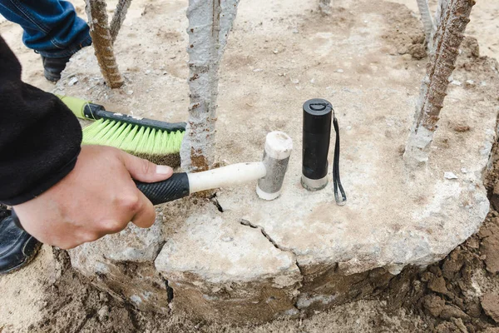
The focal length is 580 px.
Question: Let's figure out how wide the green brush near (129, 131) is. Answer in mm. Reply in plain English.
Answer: The green brush near (129, 131) is approximately 46 millimeters in width.

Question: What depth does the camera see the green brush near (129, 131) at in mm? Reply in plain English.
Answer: The camera's distance to the green brush near (129, 131) comes out to 748 millimeters.

